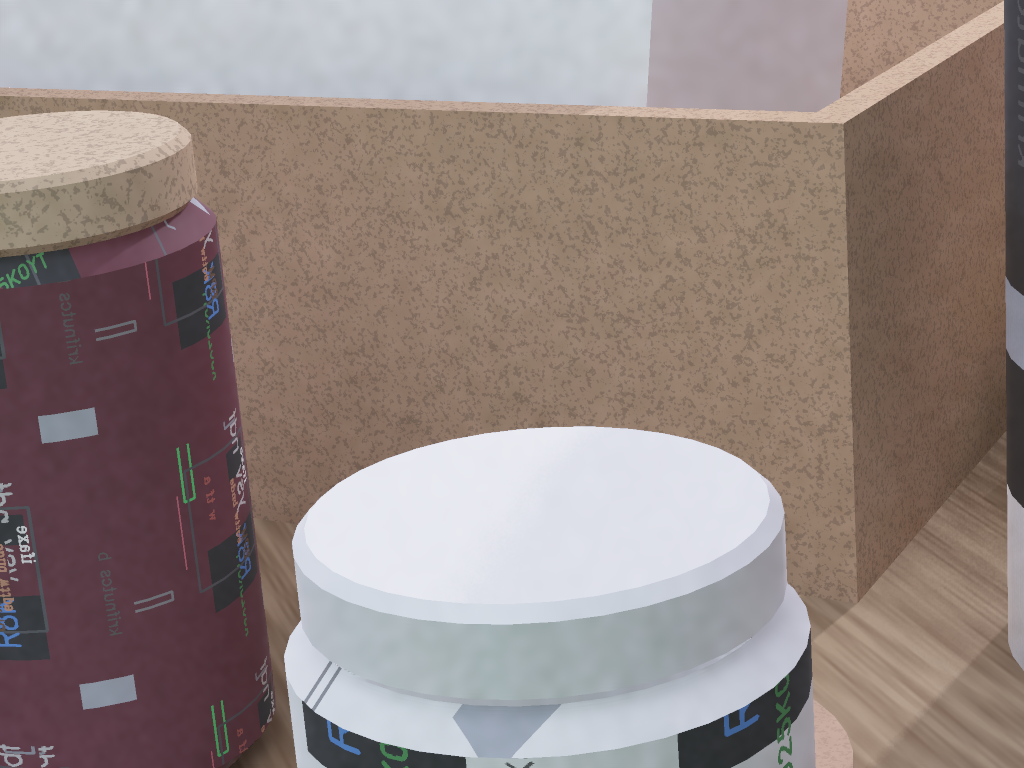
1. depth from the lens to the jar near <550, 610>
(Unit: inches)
11.3
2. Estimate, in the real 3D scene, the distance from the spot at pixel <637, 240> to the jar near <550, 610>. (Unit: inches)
10.2
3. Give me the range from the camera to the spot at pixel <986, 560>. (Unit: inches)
21.9
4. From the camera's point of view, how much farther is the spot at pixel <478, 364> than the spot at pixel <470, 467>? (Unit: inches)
9.2
